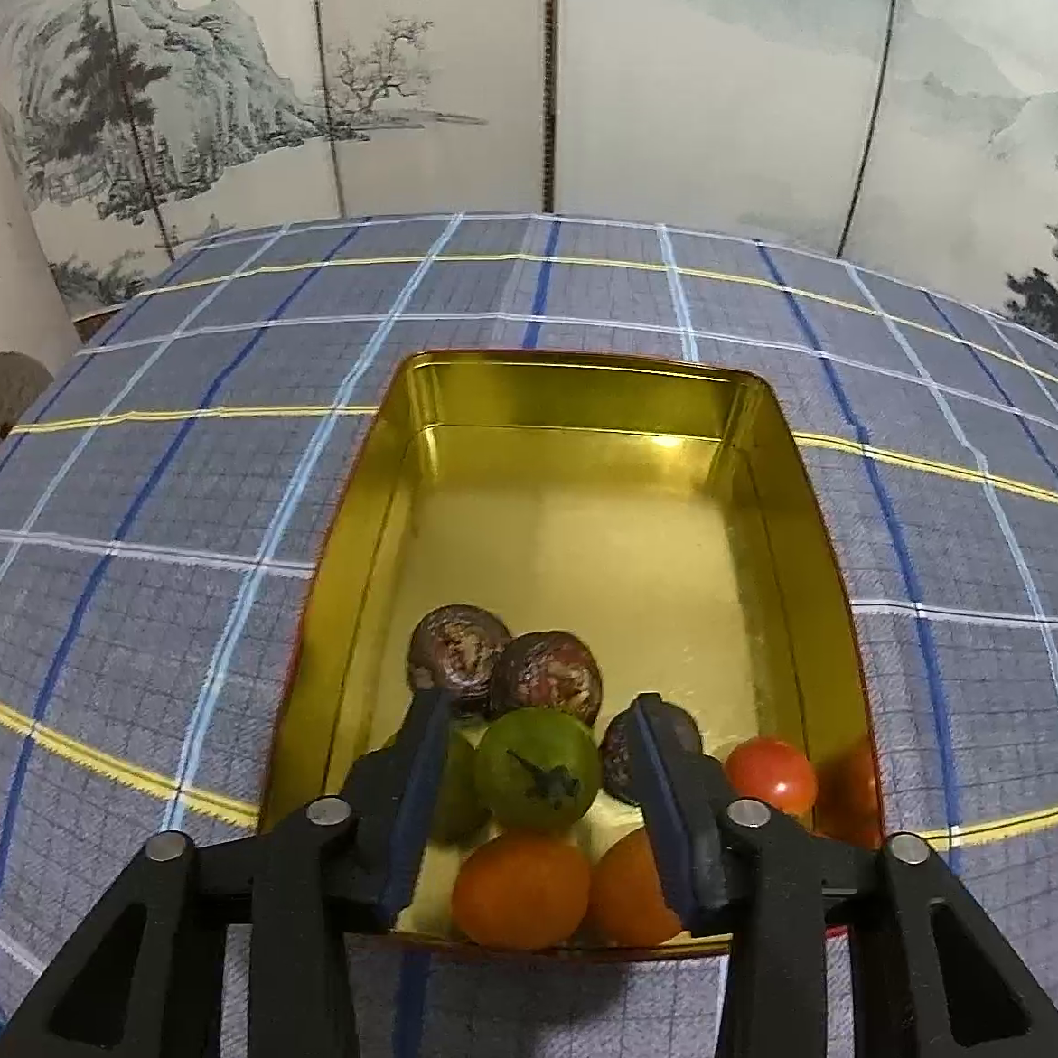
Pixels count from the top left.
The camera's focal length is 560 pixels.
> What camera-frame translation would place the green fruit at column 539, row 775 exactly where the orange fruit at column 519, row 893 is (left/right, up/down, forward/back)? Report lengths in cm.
left by 0.5 cm / down by 3.3 cm / back by 0.7 cm
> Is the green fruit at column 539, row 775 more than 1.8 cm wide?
yes
